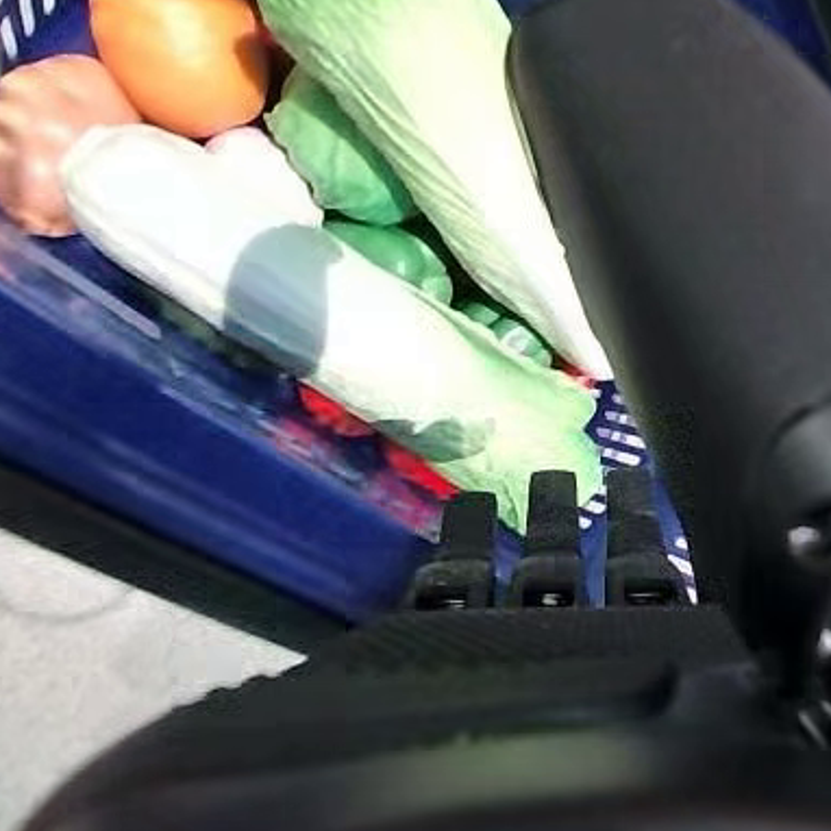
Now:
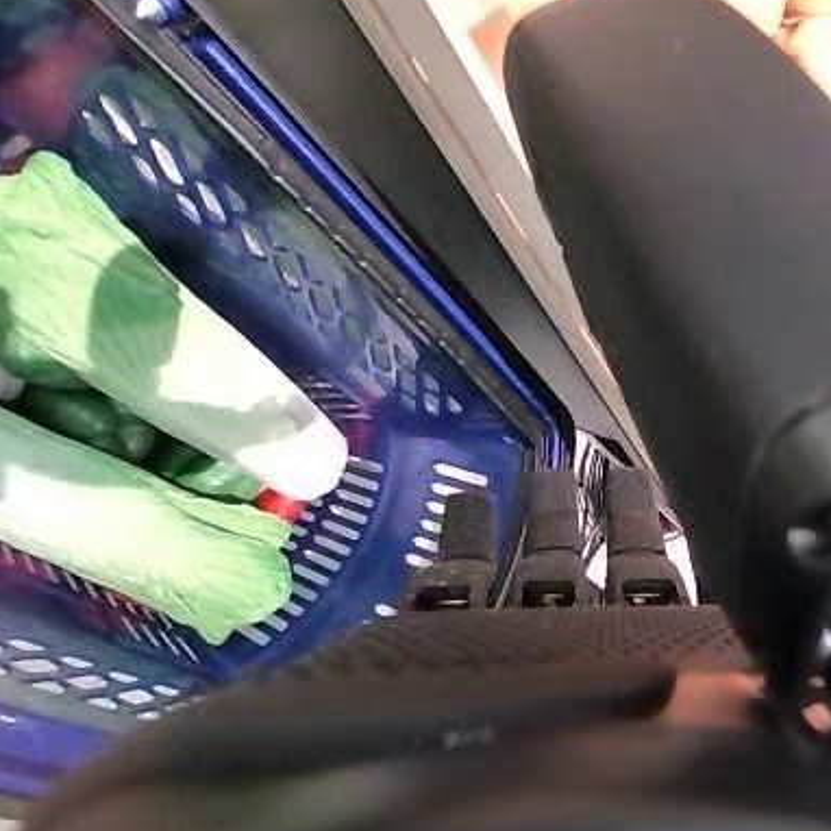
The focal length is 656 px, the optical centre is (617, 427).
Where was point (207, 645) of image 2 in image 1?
[511, 529]
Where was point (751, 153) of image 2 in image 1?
moved
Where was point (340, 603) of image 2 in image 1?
hidden
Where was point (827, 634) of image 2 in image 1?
on the gripper
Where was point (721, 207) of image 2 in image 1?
moved
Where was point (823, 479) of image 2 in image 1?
on the gripper
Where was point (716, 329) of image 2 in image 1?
on the gripper
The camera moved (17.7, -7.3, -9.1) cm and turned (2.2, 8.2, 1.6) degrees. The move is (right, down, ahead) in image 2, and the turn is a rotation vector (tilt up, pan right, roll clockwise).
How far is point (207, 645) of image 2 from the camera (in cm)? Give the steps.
Match in image 1: (511, 529)
Lens distortion: small
Corrected for the turn = (511, 529) rotated by (-2.2, -8.2, -1.6) degrees = (414, 563)
Disparity in x = 414 - 207 = 207 px
Pixels from centre = 414 - 617 = -203 px
Depth = (focal length × move right - pixels from centre × move ahead) / disparity = (656 × 17.7 - (-203) × (-9.1)) / 207 = (11611.2 - 1847.3) / 207 = 9763.9 / 207 = 47.2 cm
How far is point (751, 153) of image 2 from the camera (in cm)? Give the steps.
Match in image 1: it moved, so can't triangulate
Depth ≈ 6.2 cm
